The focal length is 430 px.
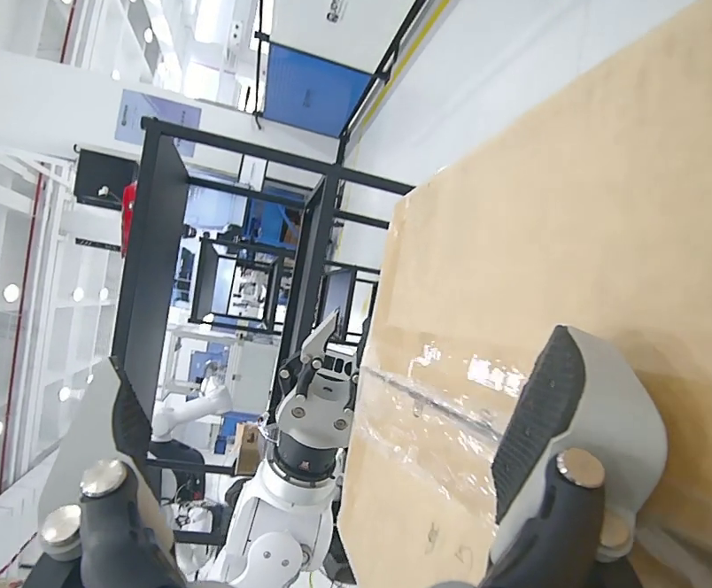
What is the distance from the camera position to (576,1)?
1342mm

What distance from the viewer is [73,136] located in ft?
11.64

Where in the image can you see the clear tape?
(436, 398)

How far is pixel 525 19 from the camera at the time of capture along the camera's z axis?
160.5 cm

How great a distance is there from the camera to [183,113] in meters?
3.61

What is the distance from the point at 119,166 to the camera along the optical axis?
3626 mm

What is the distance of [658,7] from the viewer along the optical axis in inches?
40.49

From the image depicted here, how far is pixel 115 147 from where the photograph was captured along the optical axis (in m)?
3.58
